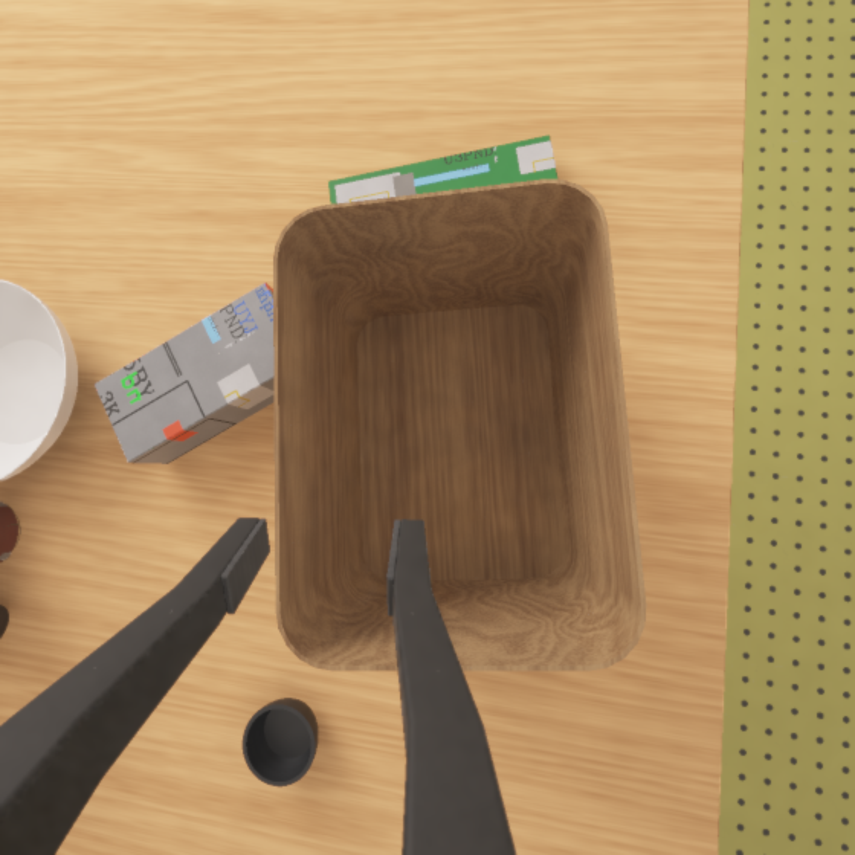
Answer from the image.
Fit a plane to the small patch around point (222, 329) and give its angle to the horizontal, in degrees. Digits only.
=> 0
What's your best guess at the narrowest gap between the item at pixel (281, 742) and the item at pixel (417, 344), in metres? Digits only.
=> 0.10
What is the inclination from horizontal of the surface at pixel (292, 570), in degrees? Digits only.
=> 90
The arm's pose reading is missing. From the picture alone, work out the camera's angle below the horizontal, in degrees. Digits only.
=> 81
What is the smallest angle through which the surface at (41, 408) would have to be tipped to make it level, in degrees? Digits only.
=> 0
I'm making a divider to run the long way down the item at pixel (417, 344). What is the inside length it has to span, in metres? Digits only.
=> 0.20
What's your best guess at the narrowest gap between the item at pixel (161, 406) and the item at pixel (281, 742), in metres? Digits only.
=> 0.19
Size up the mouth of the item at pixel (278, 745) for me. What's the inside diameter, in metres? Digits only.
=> 0.05
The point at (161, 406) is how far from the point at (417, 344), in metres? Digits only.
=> 0.19
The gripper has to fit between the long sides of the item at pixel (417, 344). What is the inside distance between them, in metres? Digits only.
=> 0.14
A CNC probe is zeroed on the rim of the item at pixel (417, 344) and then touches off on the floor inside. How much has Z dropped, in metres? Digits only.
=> 0.13
